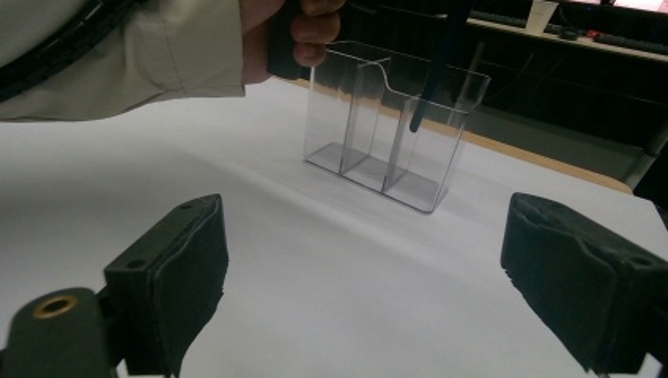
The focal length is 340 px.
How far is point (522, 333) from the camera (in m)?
0.189
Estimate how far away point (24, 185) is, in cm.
23.1
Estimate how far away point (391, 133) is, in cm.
25.8
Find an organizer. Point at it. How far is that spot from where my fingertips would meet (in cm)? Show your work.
Where the fingertips would meet: at (360, 208), depth ≈ 11.2 cm
Organizer: at (397, 158), depth ≈ 26.5 cm
Forward = object depth − fingertip depth = 26.5 − 11.2 = 15.3 cm
Right of the fingertips ≈ 4.1 cm
Down from the fingertips ≈ -3.0 cm
Total distance = √(forward² + right² + down²) = √(15.3² + 4.1² + (-3.0)²) = 16.1 cm
